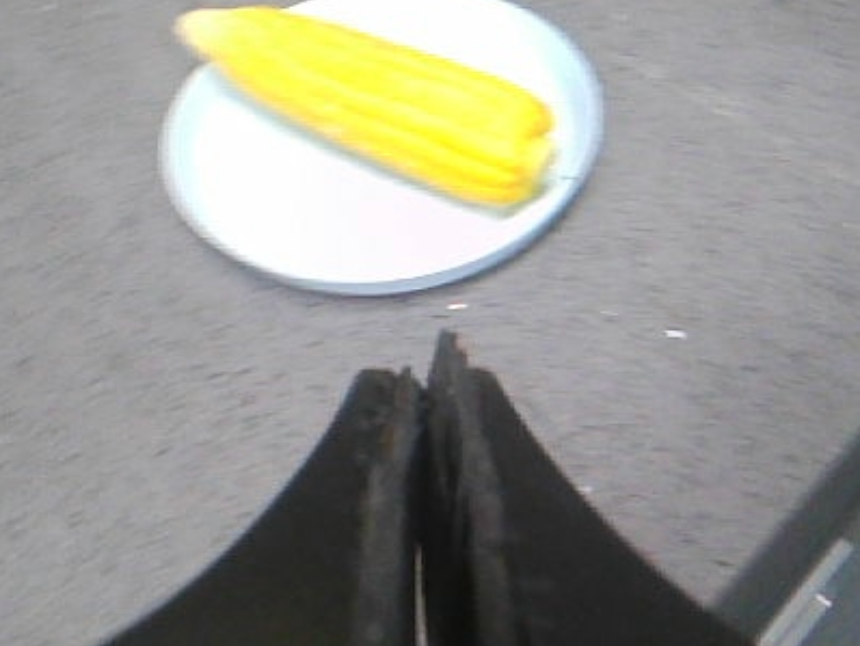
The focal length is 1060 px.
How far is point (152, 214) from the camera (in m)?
0.447
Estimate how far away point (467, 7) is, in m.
0.498
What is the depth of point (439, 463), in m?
0.111
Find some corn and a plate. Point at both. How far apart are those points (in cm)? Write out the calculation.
Corn: pixel (454, 128), depth ≈ 40.3 cm
Plate: pixel (286, 204), depth ≈ 43.8 cm
Difference in the image plane ≈ 7.5 cm
Depth difference = 43.8 − 40.3 = 3.5 cm
Distance = √(difference in the image plane² + depth difference²) = √(7.5² + 3.5²) = 8.3 cm
